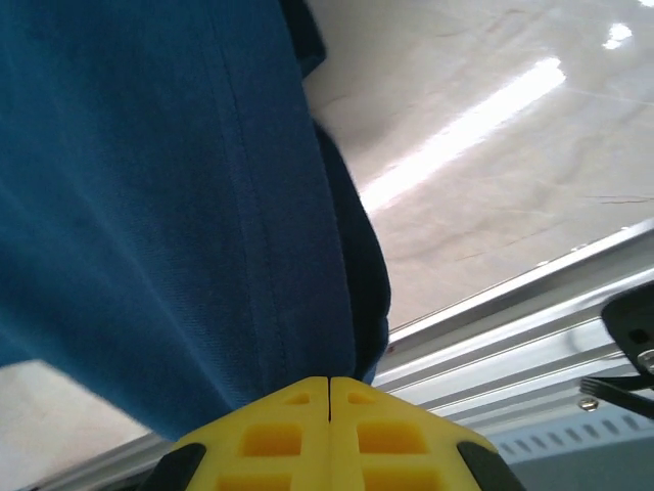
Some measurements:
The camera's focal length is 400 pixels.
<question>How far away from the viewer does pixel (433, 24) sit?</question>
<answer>Roughly 5.0 inches from the viewpoint.</answer>
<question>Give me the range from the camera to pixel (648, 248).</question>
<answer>Estimated at 6.4 inches.</answer>
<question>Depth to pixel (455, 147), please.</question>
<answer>Roughly 5.9 inches.</answer>
